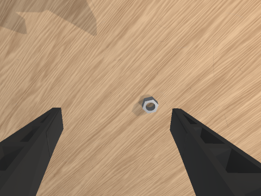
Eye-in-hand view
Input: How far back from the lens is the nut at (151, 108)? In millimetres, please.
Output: I'd say 268 mm.
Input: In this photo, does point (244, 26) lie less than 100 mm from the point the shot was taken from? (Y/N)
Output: N
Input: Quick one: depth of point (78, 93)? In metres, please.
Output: About 0.259 m from the camera.
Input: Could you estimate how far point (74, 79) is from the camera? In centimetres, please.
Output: It's 25.0 cm away.
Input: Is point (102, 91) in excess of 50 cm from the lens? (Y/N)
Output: N
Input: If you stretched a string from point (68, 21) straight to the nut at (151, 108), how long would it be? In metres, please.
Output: Close to 0.156 m.
